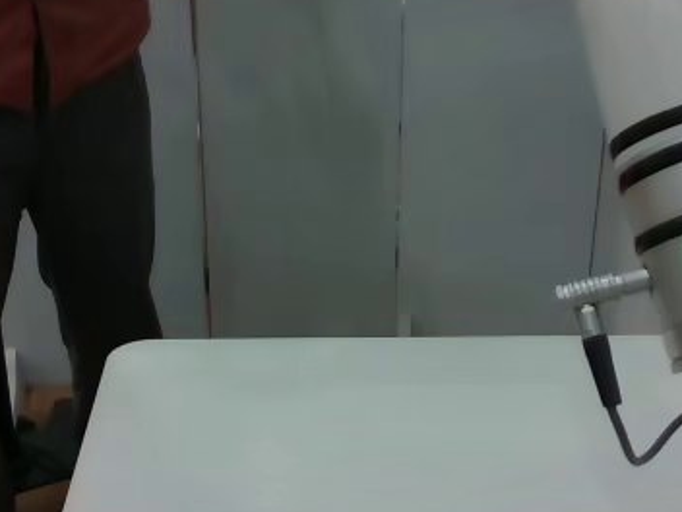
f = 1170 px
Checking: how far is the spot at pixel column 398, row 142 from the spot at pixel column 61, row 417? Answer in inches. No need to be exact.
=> 27 inches
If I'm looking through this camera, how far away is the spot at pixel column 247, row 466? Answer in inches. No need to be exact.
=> 24 inches
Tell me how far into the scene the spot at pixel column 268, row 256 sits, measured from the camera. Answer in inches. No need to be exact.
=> 73 inches
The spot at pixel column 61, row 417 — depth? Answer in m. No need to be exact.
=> 1.87 meters
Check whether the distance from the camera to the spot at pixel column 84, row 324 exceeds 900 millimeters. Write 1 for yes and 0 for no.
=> 1
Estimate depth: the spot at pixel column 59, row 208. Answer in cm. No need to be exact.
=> 135 centimeters
